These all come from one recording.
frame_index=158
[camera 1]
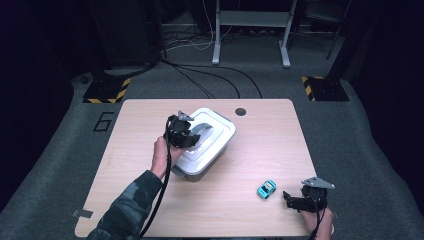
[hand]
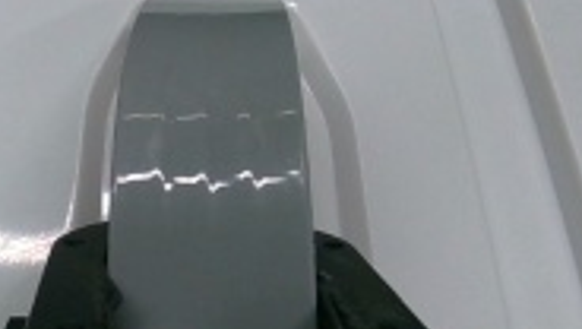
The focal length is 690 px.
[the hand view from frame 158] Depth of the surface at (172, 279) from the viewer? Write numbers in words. nine centimetres
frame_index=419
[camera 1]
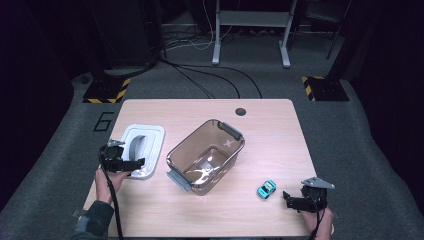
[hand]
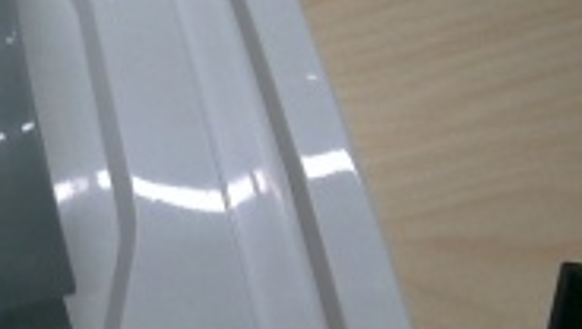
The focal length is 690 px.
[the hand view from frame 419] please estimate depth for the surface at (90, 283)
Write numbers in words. fifteen centimetres
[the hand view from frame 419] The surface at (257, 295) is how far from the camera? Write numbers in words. sixteen centimetres
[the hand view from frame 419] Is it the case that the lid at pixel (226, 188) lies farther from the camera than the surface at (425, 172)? no
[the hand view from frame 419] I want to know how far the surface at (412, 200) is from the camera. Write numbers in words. twenty centimetres
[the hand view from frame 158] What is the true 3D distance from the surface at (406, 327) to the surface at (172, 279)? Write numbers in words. three centimetres
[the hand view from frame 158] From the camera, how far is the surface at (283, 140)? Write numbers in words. ten centimetres
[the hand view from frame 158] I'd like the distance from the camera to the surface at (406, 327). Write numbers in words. eight centimetres
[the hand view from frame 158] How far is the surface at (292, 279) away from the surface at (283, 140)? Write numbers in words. two centimetres
